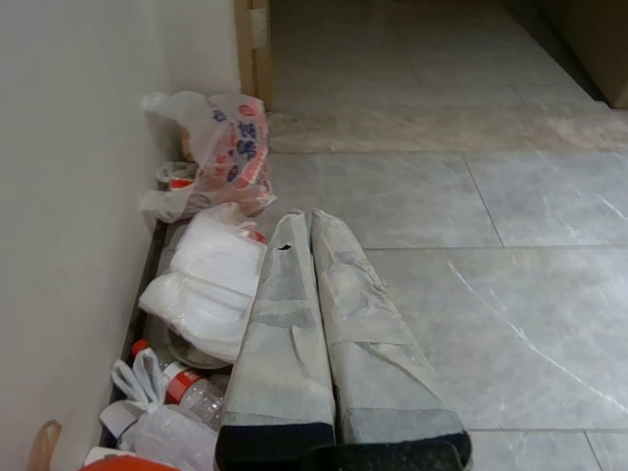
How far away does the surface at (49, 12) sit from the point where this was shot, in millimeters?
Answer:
552 mm
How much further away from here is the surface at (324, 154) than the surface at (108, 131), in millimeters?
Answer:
560 mm
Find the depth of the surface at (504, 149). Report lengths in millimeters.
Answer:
1342 mm
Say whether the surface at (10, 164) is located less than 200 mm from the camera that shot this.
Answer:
no
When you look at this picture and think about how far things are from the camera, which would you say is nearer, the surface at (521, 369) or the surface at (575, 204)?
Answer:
the surface at (521, 369)
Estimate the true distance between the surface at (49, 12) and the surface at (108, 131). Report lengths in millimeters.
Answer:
216 mm
